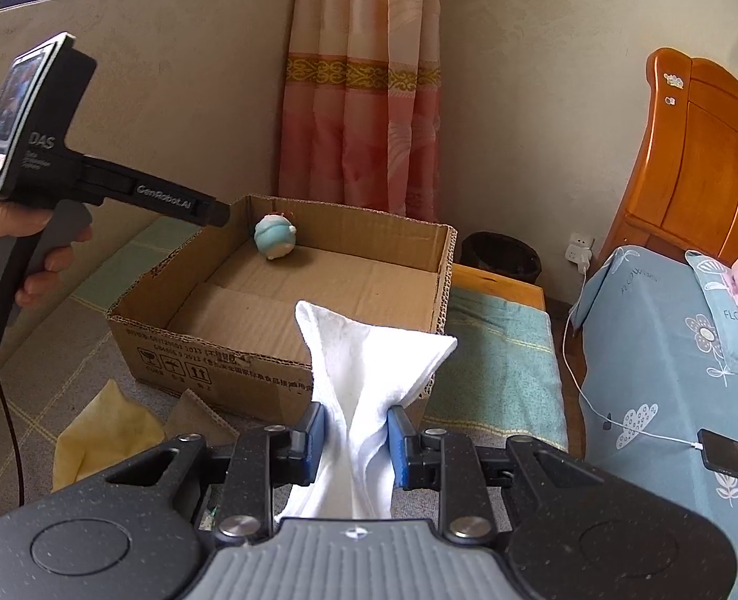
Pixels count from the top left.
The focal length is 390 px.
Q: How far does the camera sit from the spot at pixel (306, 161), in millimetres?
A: 848 millimeters
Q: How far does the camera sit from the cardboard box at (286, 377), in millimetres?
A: 244 millimeters
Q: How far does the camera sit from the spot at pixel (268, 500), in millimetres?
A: 63 millimeters
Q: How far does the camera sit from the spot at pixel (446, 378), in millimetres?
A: 347 millimeters
